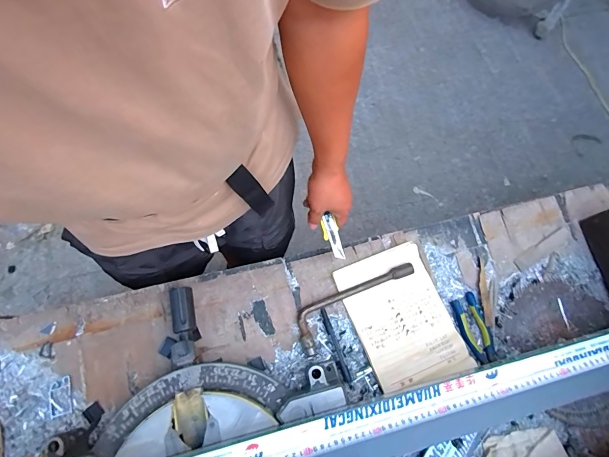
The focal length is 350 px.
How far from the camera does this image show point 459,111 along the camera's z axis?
64.71 inches

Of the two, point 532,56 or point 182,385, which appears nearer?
point 182,385

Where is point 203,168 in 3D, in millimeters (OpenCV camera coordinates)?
(-94, -55, 323)

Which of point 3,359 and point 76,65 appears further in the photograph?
point 3,359

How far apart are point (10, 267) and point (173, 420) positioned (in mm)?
1277

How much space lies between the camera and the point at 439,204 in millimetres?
1495

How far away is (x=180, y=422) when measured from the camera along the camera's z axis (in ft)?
1.775

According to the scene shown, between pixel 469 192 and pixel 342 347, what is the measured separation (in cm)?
116.6

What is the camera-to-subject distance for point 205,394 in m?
0.540

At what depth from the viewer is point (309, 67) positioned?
0.398 metres

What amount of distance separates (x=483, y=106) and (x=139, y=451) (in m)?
1.803

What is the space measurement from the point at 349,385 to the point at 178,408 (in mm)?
285

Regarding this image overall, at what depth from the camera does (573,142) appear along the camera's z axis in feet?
5.194

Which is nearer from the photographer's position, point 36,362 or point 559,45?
point 36,362

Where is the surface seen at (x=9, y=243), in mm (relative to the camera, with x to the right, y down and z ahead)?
(-1177, 62, 1391)

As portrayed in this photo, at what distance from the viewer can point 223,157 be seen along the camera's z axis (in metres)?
0.330

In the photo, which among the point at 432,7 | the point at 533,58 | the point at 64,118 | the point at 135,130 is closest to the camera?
the point at 64,118

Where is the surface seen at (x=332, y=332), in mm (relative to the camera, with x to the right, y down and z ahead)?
(52, 192, 645)

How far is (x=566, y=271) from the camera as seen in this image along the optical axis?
0.717 meters

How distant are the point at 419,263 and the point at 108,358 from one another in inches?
23.72

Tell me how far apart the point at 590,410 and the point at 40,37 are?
0.919 meters

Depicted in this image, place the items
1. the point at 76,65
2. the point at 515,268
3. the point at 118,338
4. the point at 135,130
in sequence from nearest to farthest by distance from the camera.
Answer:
the point at 76,65, the point at 135,130, the point at 118,338, the point at 515,268

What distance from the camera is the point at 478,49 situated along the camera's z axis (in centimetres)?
166.1
